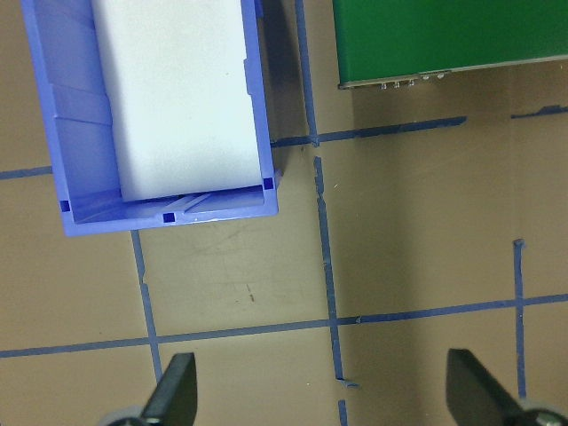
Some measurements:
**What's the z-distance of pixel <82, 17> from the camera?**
44 cm from the camera.

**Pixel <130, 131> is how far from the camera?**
It's roughly 48 cm from the lens.

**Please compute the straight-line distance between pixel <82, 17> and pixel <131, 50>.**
Roughly 6 cm.

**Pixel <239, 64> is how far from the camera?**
Somewhere near 46 cm.

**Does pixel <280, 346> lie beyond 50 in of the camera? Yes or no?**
No.

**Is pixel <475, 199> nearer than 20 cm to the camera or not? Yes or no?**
No.

